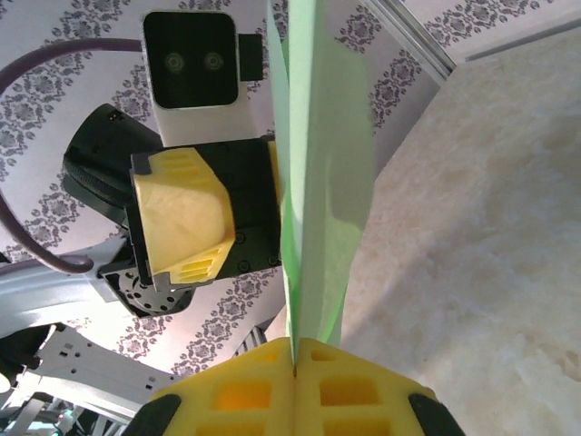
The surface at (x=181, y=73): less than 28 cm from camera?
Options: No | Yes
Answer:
Yes
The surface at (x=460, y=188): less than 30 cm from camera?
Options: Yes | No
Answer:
No
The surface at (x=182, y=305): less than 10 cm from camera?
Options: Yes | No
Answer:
No
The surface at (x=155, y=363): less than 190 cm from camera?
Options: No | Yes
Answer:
Yes
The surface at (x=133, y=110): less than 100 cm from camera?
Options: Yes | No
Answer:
Yes
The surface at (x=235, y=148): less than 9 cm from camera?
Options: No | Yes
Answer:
No
